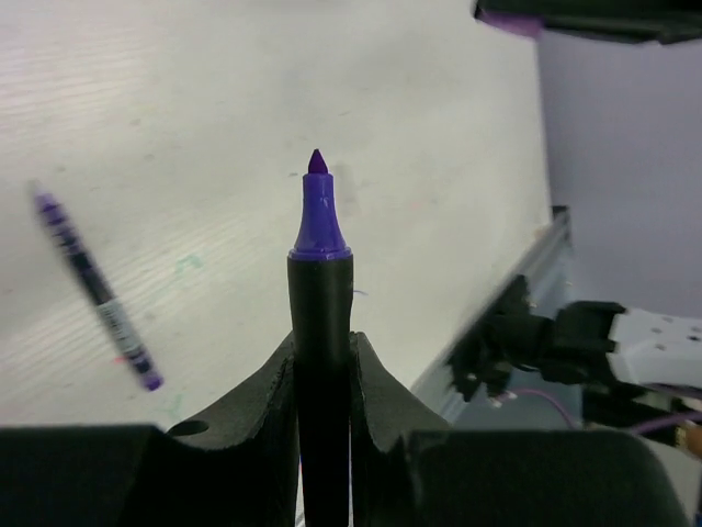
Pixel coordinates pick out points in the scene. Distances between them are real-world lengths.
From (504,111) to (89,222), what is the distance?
0.481 meters

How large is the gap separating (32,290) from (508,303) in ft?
1.670

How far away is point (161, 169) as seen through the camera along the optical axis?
0.779 ft

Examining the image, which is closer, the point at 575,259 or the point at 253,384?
the point at 253,384

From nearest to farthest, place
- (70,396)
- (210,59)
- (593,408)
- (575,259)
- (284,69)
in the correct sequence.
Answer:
(70,396) → (210,59) → (284,69) → (575,259) → (593,408)

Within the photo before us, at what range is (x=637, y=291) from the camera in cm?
70.7

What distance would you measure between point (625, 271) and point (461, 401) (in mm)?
404

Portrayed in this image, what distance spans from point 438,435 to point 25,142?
234 mm

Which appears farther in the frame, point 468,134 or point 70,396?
point 468,134

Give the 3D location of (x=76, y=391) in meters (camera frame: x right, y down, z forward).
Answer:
(-0.145, 0.064, 0.217)

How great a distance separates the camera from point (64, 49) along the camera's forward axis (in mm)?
200

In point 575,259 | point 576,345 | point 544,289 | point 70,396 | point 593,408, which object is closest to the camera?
point 70,396

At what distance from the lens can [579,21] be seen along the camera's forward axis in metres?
0.172

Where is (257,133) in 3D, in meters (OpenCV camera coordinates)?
(-0.066, -0.087, 0.279)

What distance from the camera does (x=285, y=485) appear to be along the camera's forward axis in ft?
0.270

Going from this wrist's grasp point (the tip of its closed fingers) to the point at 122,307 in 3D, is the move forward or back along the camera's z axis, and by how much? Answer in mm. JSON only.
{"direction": "forward", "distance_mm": 81}

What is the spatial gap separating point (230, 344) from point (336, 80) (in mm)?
209

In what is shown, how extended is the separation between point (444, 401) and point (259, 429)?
17.79 inches

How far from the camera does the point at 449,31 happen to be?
1.405ft

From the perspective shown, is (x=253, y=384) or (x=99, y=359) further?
(x=99, y=359)

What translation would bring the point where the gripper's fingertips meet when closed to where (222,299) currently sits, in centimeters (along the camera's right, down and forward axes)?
(-7.9, -0.4, 12.5)

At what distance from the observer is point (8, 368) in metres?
0.196

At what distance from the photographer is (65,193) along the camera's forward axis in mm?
205

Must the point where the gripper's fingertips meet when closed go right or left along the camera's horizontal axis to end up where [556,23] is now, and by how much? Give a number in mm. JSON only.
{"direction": "right", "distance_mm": 91}

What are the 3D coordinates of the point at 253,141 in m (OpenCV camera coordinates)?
(-0.068, -0.082, 0.278)

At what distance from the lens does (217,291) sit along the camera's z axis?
10.64 inches

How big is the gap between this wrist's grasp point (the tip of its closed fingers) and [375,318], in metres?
0.241
